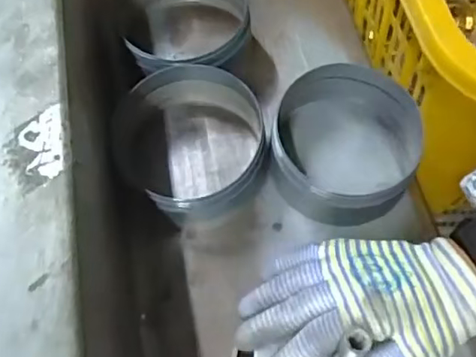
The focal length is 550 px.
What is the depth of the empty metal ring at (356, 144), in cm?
51.2
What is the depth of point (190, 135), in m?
0.465
